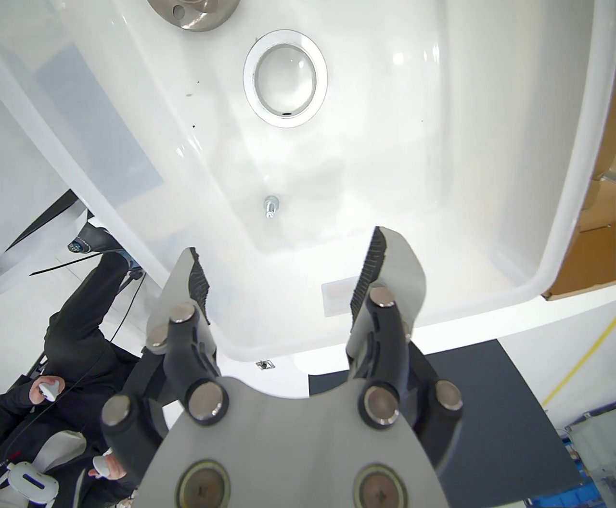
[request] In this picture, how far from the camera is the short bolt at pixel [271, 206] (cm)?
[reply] 19.5 cm.
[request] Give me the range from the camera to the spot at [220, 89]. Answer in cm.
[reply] 14.6 cm.
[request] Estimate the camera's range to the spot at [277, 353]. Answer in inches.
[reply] 5.9 in.
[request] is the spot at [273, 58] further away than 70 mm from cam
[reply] Yes.
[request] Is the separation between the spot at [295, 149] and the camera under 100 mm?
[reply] No.
